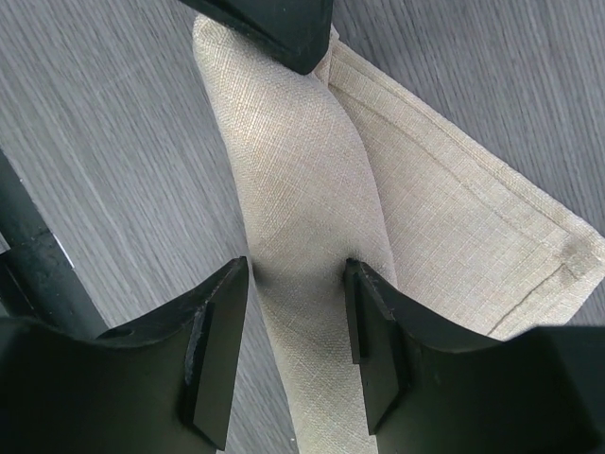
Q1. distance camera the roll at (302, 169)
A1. approx. 12.7 centimetres

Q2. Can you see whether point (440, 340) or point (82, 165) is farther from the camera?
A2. point (82, 165)

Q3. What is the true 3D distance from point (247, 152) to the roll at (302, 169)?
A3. approx. 2.0 centimetres

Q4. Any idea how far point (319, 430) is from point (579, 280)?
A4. approx. 13.1 centimetres

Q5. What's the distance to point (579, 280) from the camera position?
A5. approx. 16.4 centimetres

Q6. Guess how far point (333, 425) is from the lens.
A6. approx. 14.3 centimetres

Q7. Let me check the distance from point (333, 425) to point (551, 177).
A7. approx. 13.5 centimetres

